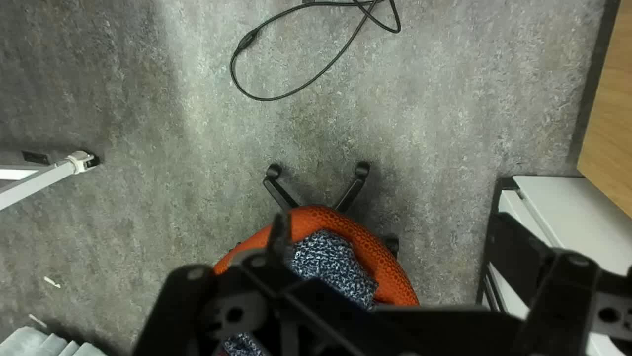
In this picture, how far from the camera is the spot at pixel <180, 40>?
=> around 133.5 centimeters
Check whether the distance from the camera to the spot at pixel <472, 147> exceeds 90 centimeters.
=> yep
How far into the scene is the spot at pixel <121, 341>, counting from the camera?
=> around 223.7 centimeters
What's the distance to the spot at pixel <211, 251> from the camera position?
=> around 174.8 centimeters
